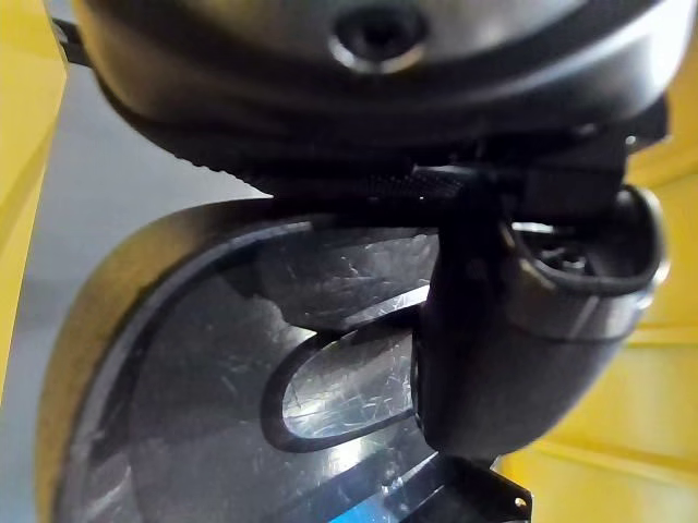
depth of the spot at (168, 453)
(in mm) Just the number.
96

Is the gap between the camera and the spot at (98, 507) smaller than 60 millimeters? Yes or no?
No

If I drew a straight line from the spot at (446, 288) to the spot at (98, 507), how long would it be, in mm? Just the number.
123

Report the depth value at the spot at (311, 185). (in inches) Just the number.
2.6

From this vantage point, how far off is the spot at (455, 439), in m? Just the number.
0.108

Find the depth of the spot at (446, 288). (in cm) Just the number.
8.2

